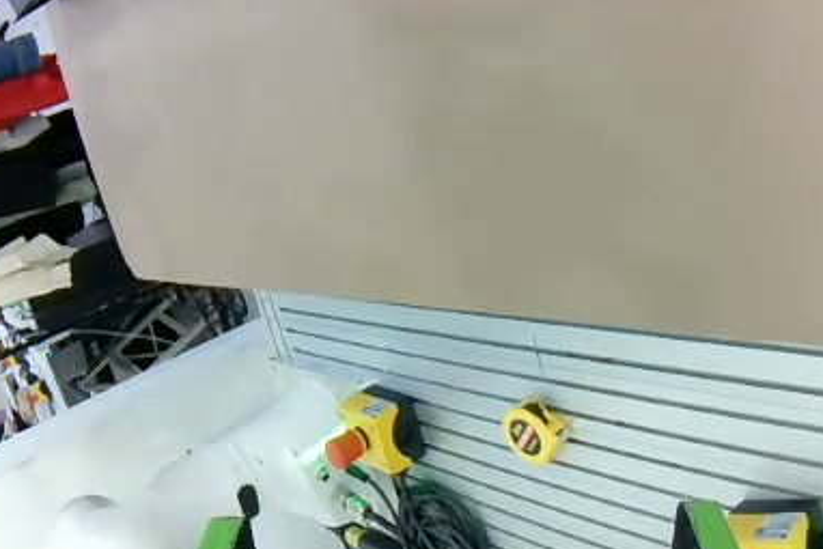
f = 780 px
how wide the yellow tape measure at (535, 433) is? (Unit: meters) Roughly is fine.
0.06 m.
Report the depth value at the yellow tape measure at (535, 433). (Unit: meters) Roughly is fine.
0.71 m.
